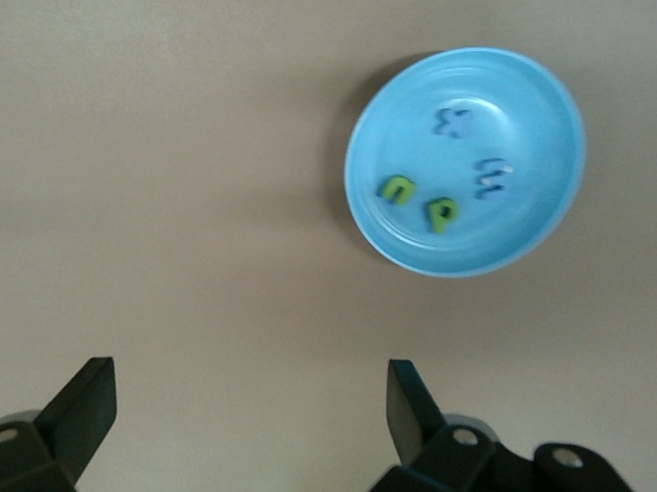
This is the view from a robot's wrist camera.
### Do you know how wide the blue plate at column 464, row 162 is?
199 millimetres.

